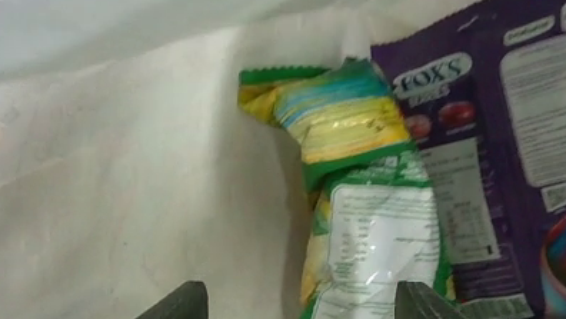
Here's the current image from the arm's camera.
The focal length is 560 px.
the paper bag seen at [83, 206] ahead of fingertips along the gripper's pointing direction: 5.9 cm
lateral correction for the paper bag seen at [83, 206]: left
